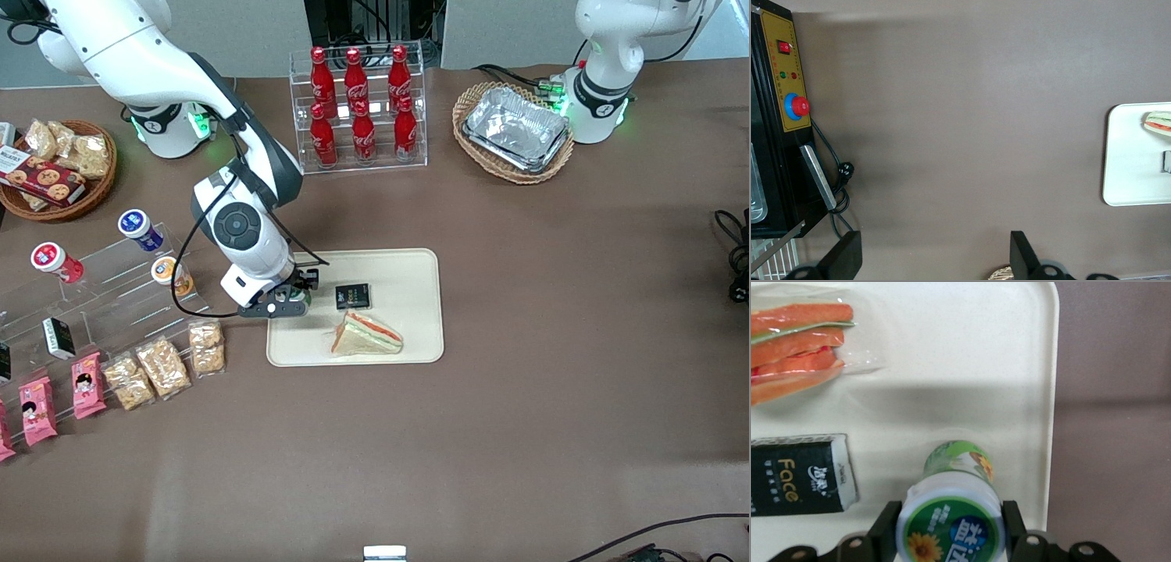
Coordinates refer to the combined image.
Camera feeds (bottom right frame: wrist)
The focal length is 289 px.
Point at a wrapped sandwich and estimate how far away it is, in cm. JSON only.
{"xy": [789, 350], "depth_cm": 16.3}
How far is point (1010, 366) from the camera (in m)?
0.204
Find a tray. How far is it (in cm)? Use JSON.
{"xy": [977, 330], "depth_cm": 20.0}
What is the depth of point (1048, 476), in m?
0.217
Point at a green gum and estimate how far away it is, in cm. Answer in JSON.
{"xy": [952, 520], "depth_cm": 13.0}
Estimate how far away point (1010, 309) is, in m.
0.196
